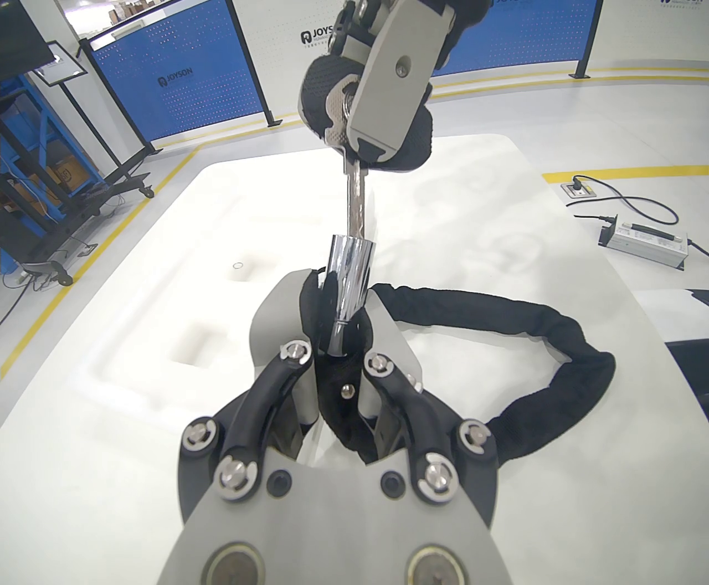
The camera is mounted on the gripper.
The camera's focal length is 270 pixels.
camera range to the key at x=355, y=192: 10.8 cm
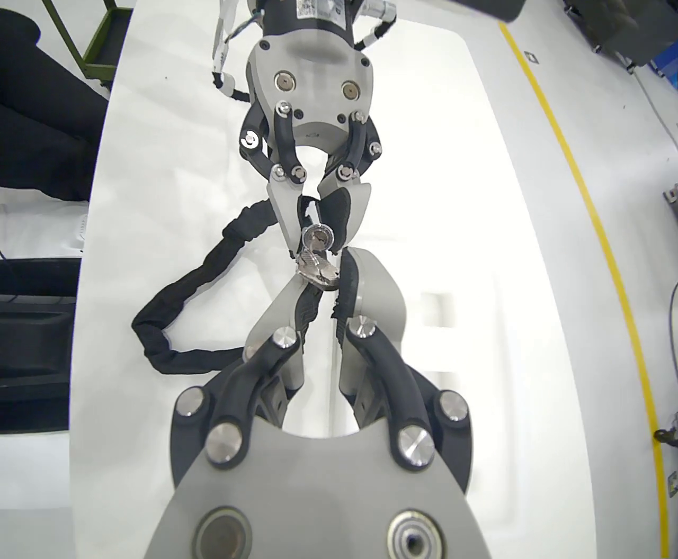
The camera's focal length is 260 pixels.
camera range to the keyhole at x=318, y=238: 14.7 cm
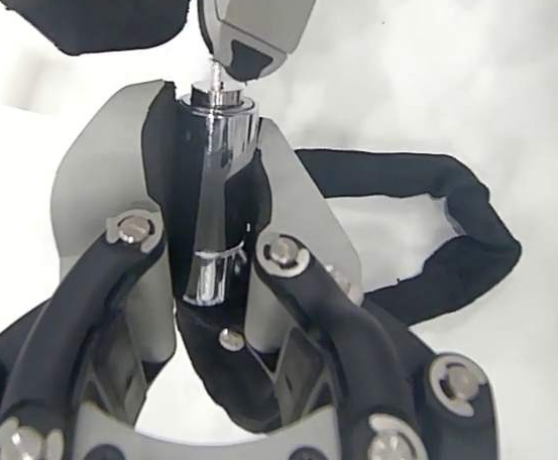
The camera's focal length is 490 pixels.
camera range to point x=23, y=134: 29.3 cm
